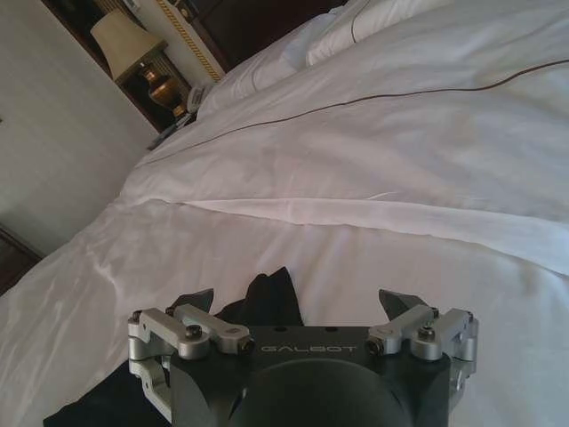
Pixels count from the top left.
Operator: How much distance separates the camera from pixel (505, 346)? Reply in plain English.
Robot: Roughly 0.22 m.
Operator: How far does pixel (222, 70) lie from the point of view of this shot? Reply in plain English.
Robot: About 2.07 m.
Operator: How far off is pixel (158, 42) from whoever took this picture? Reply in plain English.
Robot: 2.15 m or so.
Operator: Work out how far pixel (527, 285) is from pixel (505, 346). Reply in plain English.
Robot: Around 0.05 m, point to point.
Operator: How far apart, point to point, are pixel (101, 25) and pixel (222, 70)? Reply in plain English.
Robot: Somewhere around 0.76 m.
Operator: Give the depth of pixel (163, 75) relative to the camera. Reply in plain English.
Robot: That's 2.30 m.
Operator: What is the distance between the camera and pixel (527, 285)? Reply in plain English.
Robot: I'd say 0.23 m.
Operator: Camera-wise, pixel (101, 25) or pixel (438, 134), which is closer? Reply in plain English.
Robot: Pixel (438, 134) sits closer.
